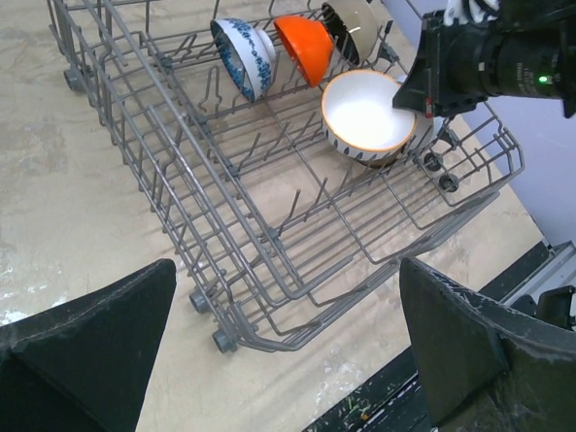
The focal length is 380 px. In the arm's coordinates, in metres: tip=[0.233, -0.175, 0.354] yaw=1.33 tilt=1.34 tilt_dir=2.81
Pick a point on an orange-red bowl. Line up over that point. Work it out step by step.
Orange-red bowl: pixel (306, 39)
Where the gripper would land: (192, 356)
Error right in the image ≈ 0.085 m
Error up in the image ≈ 0.397 m
Image right, in the arm's axes = (cos(yaw), sin(yaw)) = (cos(1.33), sin(1.33)) = (0.238, 0.971)
Image up, in the arm's axes = (-sin(yaw), cos(yaw)) = (-0.971, 0.238)
Move = error right × image right + error up × image up = 0.085 × (0.238, 0.971) + 0.397 × (-0.971, 0.238) = (-0.365, 0.177) m
New position = tip + move = (0.233, -0.175) + (-0.365, 0.177) = (-0.132, 0.002) m
Length of the move = √((-0.365)² + 0.177²) = 0.406 m
Already lined up (within 0.02 m)? 0.406 ≥ 0.02, so no
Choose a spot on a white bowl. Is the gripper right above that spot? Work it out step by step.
White bowl: pixel (368, 130)
Where the gripper would land: (192, 356)
Error right in the image ≈ 0.155 m
Error up in the image ≈ 0.241 m
Image right, in the arm's axes = (cos(yaw), sin(yaw)) = (cos(1.33), sin(1.33)) = (0.238, 0.971)
Image up, in the arm's axes = (-sin(yaw), cos(yaw)) = (-0.971, 0.238)
Move = error right × image right + error up × image up = 0.155 × (0.238, 0.971) + 0.241 × (-0.971, 0.238) = (-0.197, 0.208) m
New position = tip + move = (0.233, -0.175) + (-0.197, 0.208) = (0.036, 0.033) m
Length of the move = √((-0.197)² + 0.208²) = 0.286 m
Lined up (within 0.02 m)? 0.286 ≥ 0.02, so no
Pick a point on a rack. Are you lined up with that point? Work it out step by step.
Rack: pixel (287, 230)
Where the gripper would land: (192, 356)
Error right in the image ≈ 0.108 m
Error up in the image ≈ 0.170 m
Image right, in the arm's axes = (cos(yaw), sin(yaw)) = (cos(1.33), sin(1.33)) = (0.238, 0.971)
Image up, in the arm's axes = (-sin(yaw), cos(yaw)) = (-0.971, 0.238)
Move = error right × image right + error up × image up = 0.108 × (0.238, 0.971) + 0.170 × (-0.971, 0.238) = (-0.139, 0.145) m
New position = tip + move = (0.233, -0.175) + (-0.139, 0.145) = (0.094, -0.030) m
Length of the move = √((-0.139)² + 0.145²) = 0.201 m
Lined up (within 0.02 m)? 0.201 ≥ 0.02, so no
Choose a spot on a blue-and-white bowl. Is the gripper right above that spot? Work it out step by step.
Blue-and-white bowl: pixel (246, 48)
Where the gripper would land: (192, 356)
Error right in the image ≈ 0.003 m
Error up in the image ≈ 0.343 m
Image right, in the arm's axes = (cos(yaw), sin(yaw)) = (cos(1.33), sin(1.33)) = (0.238, 0.971)
Image up, in the arm's axes = (-sin(yaw), cos(yaw)) = (-0.971, 0.238)
Move = error right × image right + error up × image up = 0.003 × (0.238, 0.971) + 0.343 × (-0.971, 0.238) = (-0.332, 0.085) m
New position = tip + move = (0.233, -0.175) + (-0.332, 0.085) = (-0.099, -0.090) m
Length of the move = √((-0.332)² + 0.085²) = 0.343 m
Lined up (within 0.02 m)? 0.343 ≥ 0.02, so no
